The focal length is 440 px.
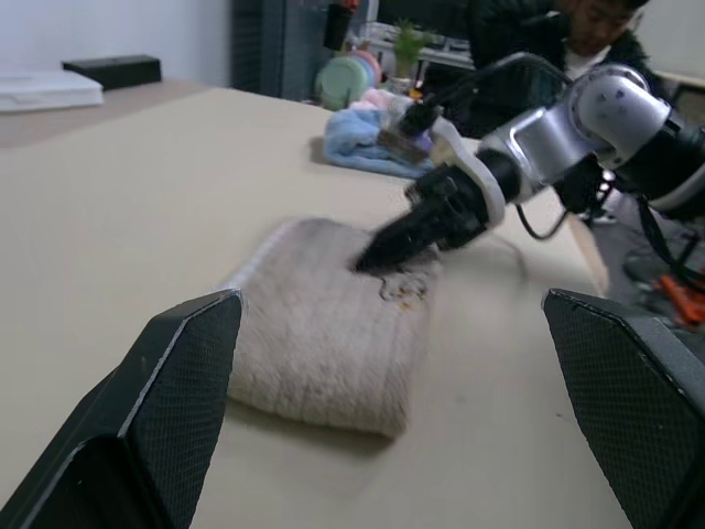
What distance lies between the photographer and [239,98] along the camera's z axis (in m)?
0.755

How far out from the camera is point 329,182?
0.487m

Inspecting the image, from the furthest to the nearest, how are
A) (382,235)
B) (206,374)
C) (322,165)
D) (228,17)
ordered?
(228,17)
(322,165)
(382,235)
(206,374)

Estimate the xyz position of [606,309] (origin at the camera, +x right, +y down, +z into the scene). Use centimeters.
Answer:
(4.7, 0.8, 8.0)

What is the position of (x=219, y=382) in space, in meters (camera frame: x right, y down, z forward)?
(-0.027, 0.024, 0.087)

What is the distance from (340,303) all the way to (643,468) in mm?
195

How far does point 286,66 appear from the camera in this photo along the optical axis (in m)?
1.132

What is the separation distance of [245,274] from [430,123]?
0.174 meters

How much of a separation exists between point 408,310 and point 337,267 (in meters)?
0.058

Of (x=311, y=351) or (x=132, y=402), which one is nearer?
(x=132, y=402)

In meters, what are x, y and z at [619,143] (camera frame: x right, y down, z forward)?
(0.194, -0.088, 0.311)

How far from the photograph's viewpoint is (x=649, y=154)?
30.7 cm

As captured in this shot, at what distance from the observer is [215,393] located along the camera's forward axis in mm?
84

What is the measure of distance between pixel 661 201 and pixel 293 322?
29.0cm

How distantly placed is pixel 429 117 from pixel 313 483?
0.829 feet

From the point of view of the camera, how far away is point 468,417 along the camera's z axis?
0.744ft

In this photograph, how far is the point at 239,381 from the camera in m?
0.206

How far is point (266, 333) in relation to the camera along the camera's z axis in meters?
0.226

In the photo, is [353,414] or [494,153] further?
[494,153]

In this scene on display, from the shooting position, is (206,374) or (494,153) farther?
(494,153)

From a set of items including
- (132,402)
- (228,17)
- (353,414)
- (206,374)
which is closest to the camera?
(132,402)

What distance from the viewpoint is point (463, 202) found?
11.98 inches

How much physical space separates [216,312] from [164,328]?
1.5 cm
